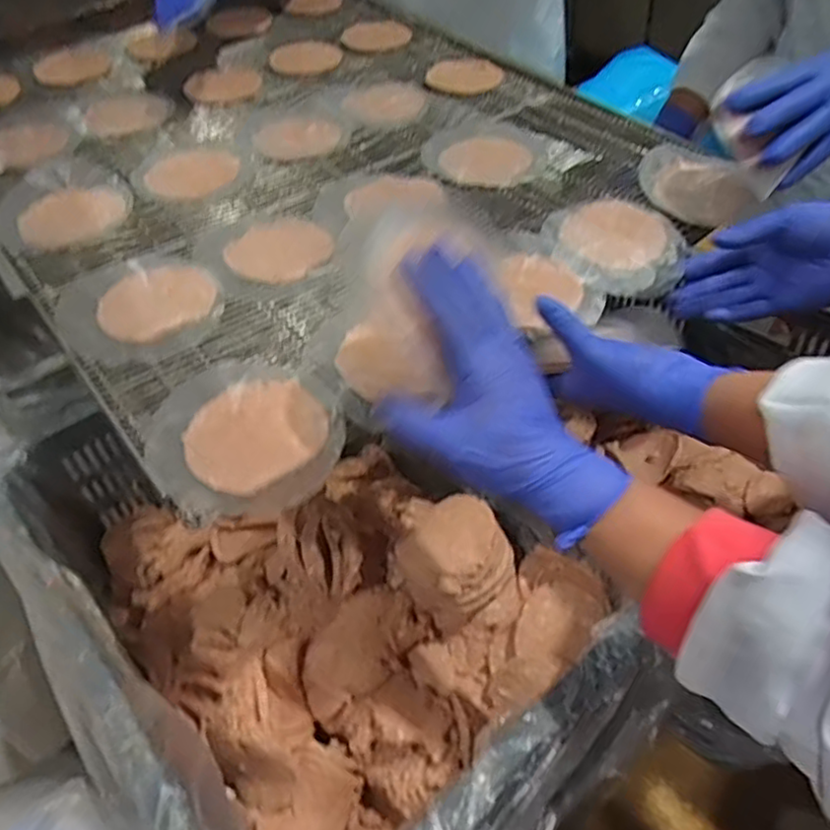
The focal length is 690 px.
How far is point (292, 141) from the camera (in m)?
0.711
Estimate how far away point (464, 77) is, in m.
0.810
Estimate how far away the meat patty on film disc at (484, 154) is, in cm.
69.1
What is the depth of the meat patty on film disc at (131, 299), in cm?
54.0
